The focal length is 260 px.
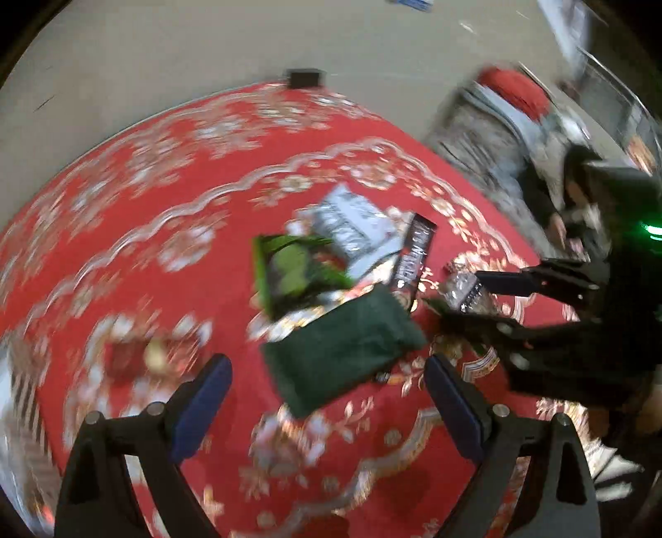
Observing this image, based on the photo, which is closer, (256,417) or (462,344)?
(256,417)

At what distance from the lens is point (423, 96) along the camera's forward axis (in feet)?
2.246

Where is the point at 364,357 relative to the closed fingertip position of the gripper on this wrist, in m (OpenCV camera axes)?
(0.023, 0.009, 0.016)

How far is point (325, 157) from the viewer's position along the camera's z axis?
262 mm

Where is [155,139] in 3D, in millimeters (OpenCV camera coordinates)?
(-256, -217, 269)

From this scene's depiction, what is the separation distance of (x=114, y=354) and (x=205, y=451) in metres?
0.093

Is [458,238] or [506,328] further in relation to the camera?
[458,238]

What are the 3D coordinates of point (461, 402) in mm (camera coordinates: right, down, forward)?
(48, 42, 75)

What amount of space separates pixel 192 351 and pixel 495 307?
22.9 cm

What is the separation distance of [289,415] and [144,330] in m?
0.120

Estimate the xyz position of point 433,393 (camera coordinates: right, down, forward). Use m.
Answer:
(0.047, 0.048, 0.098)

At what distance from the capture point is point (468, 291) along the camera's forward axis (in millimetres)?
165

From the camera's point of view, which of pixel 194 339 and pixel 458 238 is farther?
pixel 458 238

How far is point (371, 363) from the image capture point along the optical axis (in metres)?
0.146

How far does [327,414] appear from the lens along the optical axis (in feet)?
0.463

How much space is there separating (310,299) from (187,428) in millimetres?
120

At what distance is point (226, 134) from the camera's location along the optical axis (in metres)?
0.275

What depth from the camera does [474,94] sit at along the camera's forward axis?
2.282 feet

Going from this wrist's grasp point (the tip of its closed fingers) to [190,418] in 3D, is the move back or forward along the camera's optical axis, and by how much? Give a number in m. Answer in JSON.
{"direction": "back", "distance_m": 0.061}

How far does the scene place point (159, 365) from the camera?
0.129 m

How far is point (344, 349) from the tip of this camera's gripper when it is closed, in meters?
0.021

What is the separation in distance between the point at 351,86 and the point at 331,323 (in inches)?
26.66

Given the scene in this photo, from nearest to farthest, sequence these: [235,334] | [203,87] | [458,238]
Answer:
[235,334], [458,238], [203,87]

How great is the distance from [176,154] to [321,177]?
0.193 metres

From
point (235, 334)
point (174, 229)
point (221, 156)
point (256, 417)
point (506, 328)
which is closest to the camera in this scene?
point (506, 328)

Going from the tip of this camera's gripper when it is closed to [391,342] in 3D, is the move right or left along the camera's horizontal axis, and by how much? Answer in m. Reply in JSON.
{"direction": "right", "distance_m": 0.040}

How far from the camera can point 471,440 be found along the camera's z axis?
6.2cm
